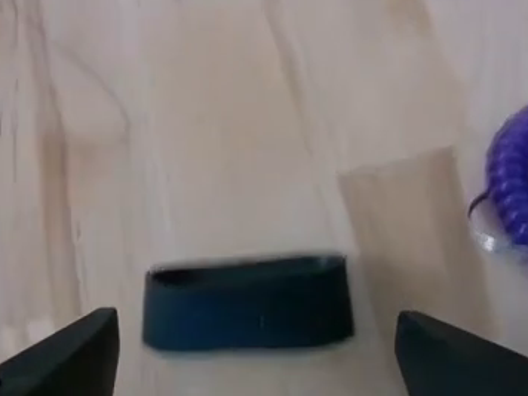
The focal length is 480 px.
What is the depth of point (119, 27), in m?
0.17
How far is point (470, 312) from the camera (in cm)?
12.0
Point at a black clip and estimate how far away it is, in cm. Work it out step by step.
Location: (248, 303)
Opposite edges: (143, 310), (350, 299)
Size in the image = √((350 - 143)² + (310 - 299)²) = 207 px
Physical size ≈ 5.3 cm
Depth = focal length · physical size / size in the image = 480 · 5.3 / 207 = 12.3 cm
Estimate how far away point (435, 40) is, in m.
0.14
